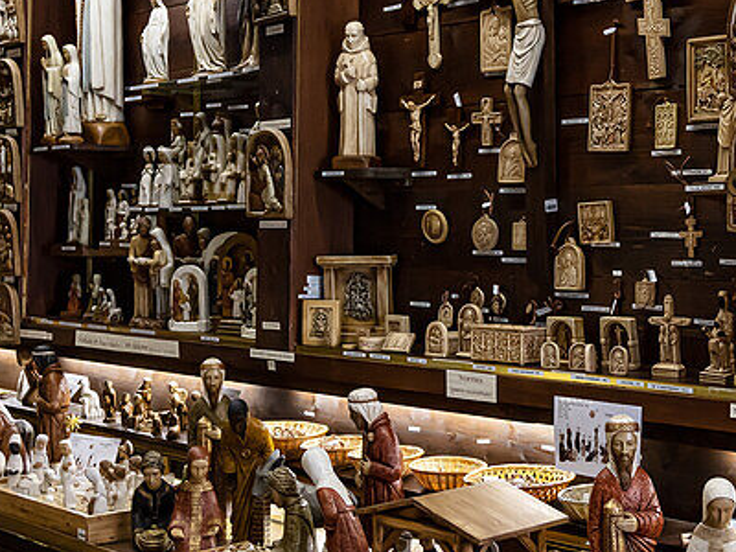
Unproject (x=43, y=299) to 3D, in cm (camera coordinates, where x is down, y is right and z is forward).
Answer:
(11, -165, 664)

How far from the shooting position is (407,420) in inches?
190

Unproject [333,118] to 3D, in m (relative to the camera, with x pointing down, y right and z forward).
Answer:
(-0.62, -0.13, 5.03)

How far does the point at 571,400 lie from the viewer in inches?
156

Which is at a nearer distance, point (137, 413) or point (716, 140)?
point (716, 140)

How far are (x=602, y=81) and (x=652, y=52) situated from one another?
26 cm

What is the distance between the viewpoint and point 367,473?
359cm

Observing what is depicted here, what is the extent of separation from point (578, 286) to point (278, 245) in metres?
1.31

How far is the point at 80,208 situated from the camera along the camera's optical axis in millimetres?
6542

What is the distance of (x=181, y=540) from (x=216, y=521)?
6.1 inches

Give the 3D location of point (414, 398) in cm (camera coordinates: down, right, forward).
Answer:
(43, 17, 454)

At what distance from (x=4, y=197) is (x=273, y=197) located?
7.88 ft

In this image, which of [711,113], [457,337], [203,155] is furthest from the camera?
[203,155]

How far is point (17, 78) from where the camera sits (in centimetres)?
665

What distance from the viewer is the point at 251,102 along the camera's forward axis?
18.5ft

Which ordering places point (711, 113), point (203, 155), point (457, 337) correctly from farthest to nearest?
point (203, 155) → point (457, 337) → point (711, 113)

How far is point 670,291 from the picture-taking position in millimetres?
3965

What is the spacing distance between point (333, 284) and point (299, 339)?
25 cm

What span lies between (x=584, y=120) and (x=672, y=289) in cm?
68

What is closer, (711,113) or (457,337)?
(711,113)

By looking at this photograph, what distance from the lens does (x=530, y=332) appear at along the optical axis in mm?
4175

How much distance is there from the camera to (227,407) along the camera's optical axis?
4159 mm
